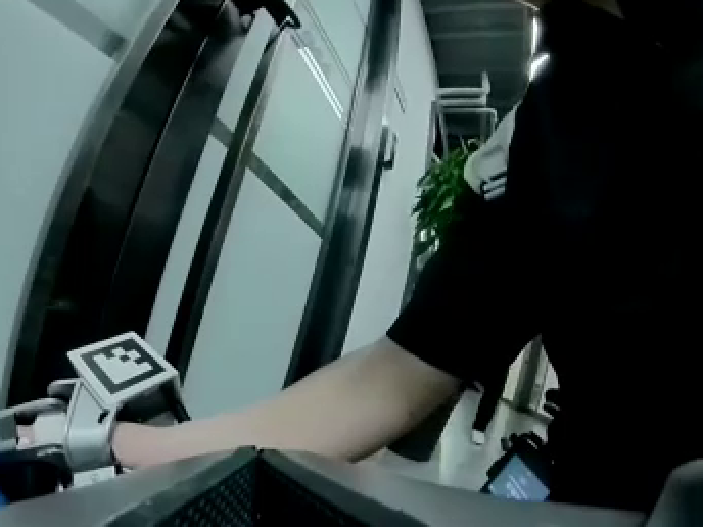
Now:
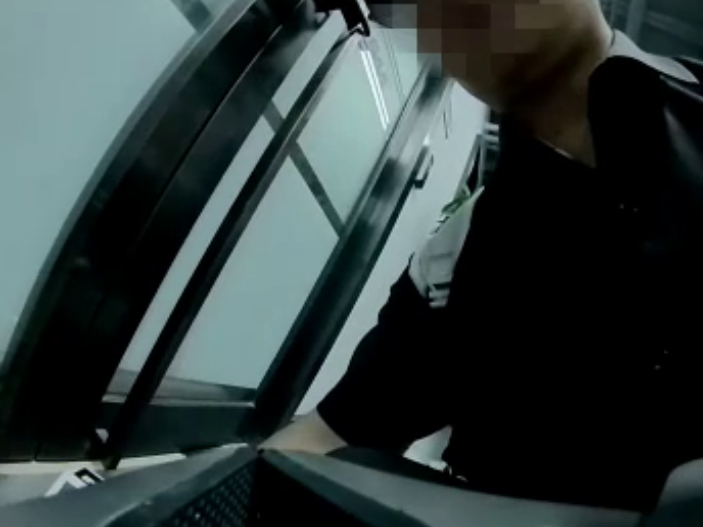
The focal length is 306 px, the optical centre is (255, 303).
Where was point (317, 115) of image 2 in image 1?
[267, 119]
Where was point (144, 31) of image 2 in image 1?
[62, 73]
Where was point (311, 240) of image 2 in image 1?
[294, 245]
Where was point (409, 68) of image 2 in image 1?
[350, 53]
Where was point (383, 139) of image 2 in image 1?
[341, 129]
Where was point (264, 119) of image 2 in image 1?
[213, 137]
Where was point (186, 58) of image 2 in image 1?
[109, 91]
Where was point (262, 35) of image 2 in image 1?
[190, 52]
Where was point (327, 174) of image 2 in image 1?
[293, 177]
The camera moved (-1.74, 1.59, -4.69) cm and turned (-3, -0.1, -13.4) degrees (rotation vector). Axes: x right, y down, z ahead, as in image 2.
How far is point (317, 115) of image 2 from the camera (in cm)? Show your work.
Match in image 1: (267, 119)
Lens distortion: too large to triangulate
Estimated depth ≈ 72.4 cm
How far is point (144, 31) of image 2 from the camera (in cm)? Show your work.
Match in image 1: (62, 73)
Lens distortion: too large to triangulate
Estimated depth ≈ 35.5 cm
